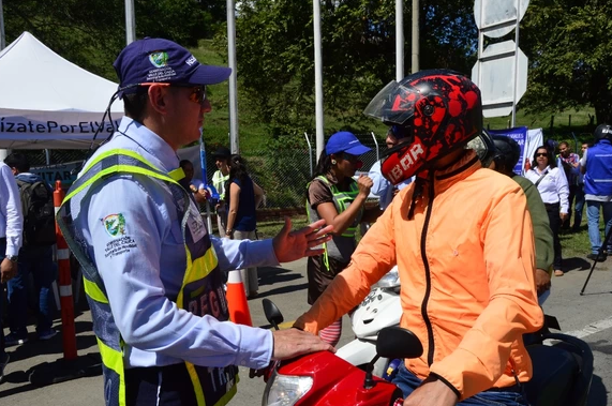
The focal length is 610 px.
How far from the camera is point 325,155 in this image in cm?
470

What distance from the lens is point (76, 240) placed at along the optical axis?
1988 millimetres

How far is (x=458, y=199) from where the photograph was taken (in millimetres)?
2080

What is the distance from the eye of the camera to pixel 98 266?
182cm

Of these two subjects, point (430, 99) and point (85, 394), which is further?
point (85, 394)

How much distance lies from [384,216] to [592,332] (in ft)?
15.6

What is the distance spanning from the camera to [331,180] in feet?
15.2

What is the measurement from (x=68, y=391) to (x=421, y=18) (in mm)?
24355

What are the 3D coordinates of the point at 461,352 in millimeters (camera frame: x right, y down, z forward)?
(442, 426, 1721)

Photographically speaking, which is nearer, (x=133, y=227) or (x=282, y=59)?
(x=133, y=227)

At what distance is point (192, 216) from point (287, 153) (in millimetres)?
15442

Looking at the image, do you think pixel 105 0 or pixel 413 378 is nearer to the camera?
pixel 413 378

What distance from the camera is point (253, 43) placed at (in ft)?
82.4

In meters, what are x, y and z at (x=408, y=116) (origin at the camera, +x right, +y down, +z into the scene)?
(0.35, -0.30, 2.08)

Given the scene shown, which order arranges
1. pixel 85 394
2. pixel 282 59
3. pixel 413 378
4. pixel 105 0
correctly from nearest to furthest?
pixel 413 378
pixel 85 394
pixel 105 0
pixel 282 59

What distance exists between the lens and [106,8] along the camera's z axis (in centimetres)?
1869

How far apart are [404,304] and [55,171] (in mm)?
9467

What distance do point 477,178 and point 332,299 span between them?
71cm

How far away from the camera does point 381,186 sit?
640 cm

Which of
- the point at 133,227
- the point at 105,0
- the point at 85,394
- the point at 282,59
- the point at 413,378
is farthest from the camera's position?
the point at 282,59

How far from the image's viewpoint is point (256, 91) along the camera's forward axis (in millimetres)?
26029

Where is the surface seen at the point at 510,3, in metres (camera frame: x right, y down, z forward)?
(2.95, -2.87, 8.71)

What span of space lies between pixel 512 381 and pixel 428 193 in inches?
28.1
